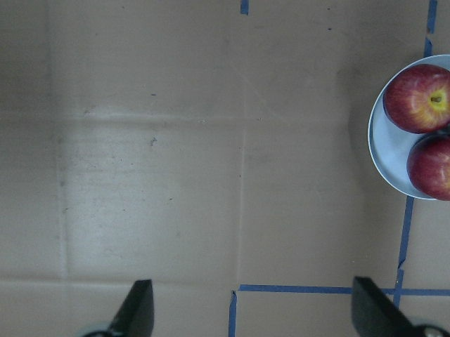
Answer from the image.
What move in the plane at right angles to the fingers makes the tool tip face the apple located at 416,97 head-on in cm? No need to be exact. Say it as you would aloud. right: nineteen centimetres / up: eleven centimetres
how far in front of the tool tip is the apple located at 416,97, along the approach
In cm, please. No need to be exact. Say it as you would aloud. twenty-one centimetres
